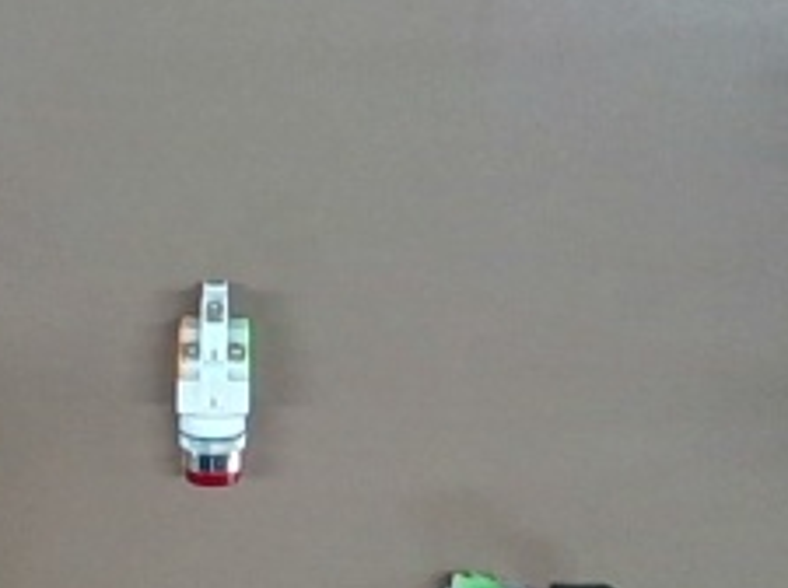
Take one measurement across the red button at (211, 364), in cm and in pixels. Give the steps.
Actual size ≈ 8.4 cm
Endpoints: (211, 281), (211, 484)
Size in pixels = 484 - 281 = 203 px
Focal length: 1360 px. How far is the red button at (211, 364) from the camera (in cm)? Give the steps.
Distance from the camera = focal length * actual size / size in pixels = 1360 * 8.4 / 203 = 56.3 cm
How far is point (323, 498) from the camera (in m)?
0.597
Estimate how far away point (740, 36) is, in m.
0.585
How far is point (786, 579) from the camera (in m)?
0.604
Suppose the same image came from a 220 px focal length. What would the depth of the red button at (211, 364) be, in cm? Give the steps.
Distance from the camera = focal length * actual size / size in pixels = 220 * 8.4 / 203 = 9.1 cm
